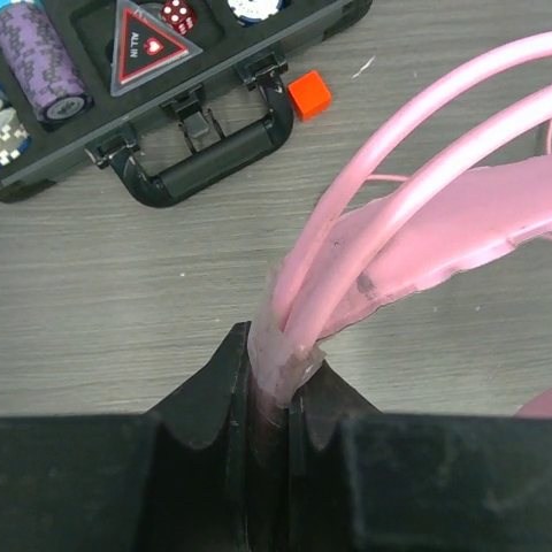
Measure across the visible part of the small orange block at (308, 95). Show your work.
True size ≈ 2.9 cm
Opposite edges: (299, 79), (319, 112)
Size in the image = √((319 - 299)² + (112 - 79)²) = 39 px
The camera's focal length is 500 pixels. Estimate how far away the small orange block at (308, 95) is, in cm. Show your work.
Depth = focal length · true size / size in the image = 500 · 2.9 / 39 = 37.2 cm
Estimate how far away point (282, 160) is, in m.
0.40
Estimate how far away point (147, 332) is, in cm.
39.7
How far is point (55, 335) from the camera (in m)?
0.40
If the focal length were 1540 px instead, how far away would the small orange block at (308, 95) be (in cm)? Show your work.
Depth = focal length · true size / size in the image = 1540 · 2.9 / 39 = 114.5 cm
